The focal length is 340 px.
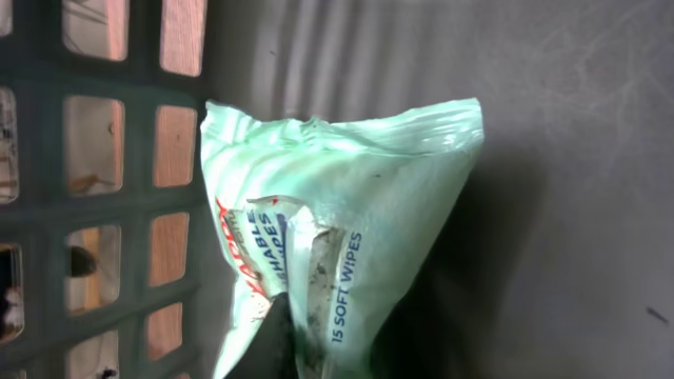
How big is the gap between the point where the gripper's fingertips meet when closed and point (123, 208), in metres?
0.066

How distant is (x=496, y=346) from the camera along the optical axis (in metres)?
0.092

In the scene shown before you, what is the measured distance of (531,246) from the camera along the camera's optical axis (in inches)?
3.38

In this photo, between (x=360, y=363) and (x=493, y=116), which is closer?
(x=360, y=363)

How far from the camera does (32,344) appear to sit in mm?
84

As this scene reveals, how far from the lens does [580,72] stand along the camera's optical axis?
76mm

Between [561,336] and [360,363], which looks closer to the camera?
[360,363]

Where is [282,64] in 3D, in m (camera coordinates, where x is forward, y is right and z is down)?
(0.109, -0.018, -0.040)

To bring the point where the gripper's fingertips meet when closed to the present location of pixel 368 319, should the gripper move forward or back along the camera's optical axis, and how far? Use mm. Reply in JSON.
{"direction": "back", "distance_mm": 25}

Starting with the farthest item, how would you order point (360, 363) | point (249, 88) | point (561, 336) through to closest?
point (249, 88) → point (561, 336) → point (360, 363)

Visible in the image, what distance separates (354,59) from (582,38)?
0.056m

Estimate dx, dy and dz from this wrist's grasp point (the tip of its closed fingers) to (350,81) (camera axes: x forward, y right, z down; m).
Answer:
(0.006, 0.004, -0.066)

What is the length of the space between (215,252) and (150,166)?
0.123ft

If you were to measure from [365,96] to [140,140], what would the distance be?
6.5 centimetres

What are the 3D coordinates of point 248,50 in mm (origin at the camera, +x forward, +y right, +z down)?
(113, -30, -47)

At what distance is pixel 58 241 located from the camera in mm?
84

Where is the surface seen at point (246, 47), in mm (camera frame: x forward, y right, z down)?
(113, -30, -47)

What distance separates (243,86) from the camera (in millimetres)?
116

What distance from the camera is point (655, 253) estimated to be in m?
0.074

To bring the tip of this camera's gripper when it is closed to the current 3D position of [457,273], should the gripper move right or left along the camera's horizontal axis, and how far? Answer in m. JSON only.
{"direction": "right", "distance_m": 0.034}

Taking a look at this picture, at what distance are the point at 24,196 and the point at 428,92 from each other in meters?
0.101

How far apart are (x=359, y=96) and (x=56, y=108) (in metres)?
0.076

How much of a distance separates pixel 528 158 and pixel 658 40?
3.3 centimetres

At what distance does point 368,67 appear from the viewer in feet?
0.322

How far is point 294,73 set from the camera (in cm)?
10.8

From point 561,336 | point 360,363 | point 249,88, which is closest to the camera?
point 360,363
